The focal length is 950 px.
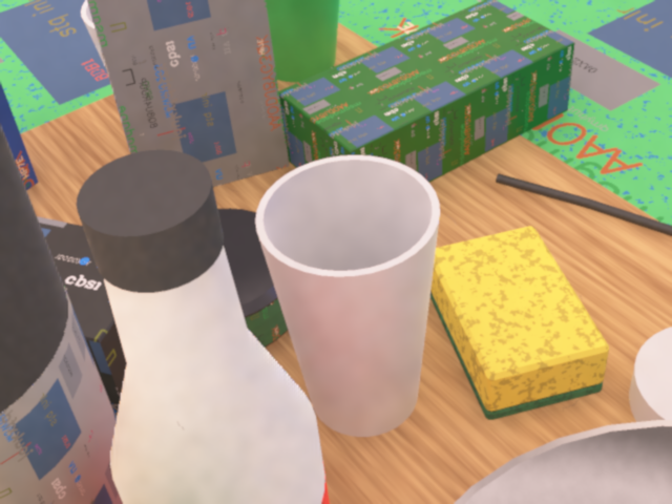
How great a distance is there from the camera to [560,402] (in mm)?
442

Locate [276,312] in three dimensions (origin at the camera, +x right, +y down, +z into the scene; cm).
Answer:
(-2.9, 3.0, 46.8)

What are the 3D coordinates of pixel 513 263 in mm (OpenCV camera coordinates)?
(88, 5, 466)

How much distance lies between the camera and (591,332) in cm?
43.0

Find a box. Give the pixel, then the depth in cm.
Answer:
[434,92], 54.6 cm

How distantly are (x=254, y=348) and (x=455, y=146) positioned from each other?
338 mm

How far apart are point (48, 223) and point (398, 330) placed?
0.522ft

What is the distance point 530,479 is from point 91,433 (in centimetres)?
17.0

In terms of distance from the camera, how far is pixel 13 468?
27.8cm

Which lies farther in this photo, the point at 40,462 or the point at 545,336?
the point at 545,336

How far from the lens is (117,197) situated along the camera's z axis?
209 millimetres

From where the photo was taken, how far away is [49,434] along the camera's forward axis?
0.285 m

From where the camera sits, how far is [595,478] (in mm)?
378

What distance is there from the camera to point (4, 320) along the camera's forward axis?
0.832ft

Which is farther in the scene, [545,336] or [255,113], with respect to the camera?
[255,113]

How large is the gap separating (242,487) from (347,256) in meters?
0.197

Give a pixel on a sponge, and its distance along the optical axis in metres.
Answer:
(516, 323), 0.437 metres

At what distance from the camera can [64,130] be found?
2.093 ft

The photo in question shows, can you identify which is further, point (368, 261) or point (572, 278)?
point (572, 278)

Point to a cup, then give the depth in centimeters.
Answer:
(356,310), 36.6 centimeters
